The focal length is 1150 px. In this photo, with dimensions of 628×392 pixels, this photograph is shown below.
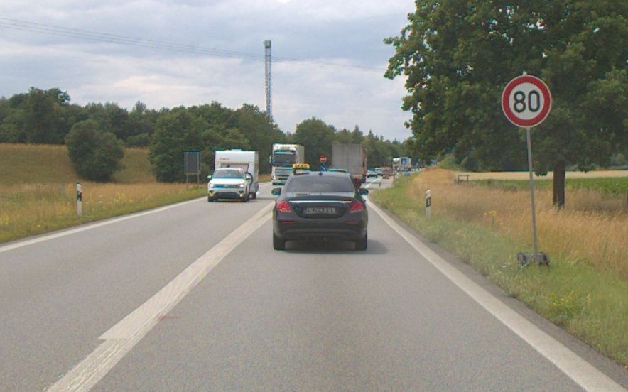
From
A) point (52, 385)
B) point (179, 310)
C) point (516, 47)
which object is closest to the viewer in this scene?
point (52, 385)

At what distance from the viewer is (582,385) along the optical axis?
8282 mm

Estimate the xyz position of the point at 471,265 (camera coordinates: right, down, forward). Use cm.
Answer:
(261, 110, 1895)

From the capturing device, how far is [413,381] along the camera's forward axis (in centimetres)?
835

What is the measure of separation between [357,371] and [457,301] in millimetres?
5148

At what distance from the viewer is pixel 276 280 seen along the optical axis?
15936mm

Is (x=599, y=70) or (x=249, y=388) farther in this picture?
(x=599, y=70)

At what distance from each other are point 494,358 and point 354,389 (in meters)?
1.80

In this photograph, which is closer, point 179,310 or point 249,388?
point 249,388

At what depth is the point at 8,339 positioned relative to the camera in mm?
10339

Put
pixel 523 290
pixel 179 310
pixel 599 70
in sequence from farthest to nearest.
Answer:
pixel 599 70, pixel 523 290, pixel 179 310

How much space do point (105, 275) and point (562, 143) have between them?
22534mm

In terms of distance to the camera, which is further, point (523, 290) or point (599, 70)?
point (599, 70)

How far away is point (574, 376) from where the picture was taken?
8657mm

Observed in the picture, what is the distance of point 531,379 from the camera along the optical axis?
8493mm

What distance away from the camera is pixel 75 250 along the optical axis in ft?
71.2

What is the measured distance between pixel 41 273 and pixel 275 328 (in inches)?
267

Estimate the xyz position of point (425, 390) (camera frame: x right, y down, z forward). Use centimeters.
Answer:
(78, 129, 799)

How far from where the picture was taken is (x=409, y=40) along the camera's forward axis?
41.3 m

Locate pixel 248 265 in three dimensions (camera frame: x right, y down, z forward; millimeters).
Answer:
(-1059, 1058, 18548)

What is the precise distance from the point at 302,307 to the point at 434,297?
202 cm

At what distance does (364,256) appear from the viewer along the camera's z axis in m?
20.7

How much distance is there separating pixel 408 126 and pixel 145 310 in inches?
1329
